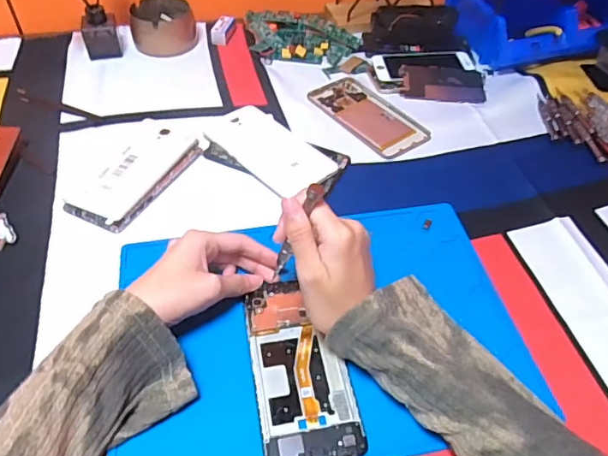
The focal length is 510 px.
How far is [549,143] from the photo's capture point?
591 mm

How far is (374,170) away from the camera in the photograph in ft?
1.843

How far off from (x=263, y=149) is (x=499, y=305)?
0.290m

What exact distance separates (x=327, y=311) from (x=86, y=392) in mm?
166

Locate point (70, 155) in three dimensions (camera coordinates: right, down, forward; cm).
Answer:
(-25.2, -7.9, 56.2)

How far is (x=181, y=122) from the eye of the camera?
23.23 inches

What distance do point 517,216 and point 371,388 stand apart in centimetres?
24.9

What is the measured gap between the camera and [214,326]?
1.375 ft

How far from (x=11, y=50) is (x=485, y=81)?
648mm

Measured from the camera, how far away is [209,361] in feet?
1.305

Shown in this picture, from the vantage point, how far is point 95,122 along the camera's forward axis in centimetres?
61.3

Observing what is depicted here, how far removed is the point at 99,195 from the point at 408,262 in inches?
12.01

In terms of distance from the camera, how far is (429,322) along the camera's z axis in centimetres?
40.6

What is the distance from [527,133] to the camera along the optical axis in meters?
0.602

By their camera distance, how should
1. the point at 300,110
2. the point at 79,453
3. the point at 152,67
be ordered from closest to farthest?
1. the point at 79,453
2. the point at 300,110
3. the point at 152,67

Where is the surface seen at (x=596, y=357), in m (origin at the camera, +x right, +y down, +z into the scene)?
(0.236, 0.104, 0.411)

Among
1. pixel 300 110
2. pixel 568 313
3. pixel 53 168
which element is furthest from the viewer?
pixel 300 110

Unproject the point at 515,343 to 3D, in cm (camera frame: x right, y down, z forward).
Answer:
(17.1, 9.3, 41.3)

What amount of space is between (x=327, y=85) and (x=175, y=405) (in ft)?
1.472

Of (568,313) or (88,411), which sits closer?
(88,411)

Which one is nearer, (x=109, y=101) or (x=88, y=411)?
(x=88, y=411)

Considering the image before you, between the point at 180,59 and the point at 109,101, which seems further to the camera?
the point at 180,59

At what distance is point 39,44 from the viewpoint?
0.728m
